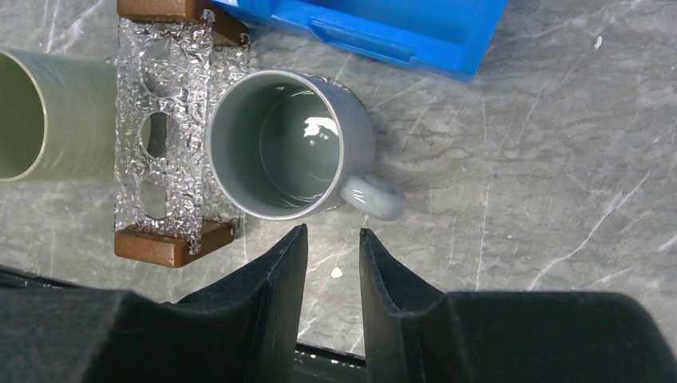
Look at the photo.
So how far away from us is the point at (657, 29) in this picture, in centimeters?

23.4

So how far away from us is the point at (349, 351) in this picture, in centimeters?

31.1

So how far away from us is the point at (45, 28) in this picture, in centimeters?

33.8

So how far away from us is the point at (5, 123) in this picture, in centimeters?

26.4

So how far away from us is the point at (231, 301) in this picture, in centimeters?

7.1

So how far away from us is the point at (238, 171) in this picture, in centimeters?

23.8

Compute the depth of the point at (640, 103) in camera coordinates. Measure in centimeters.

24.1

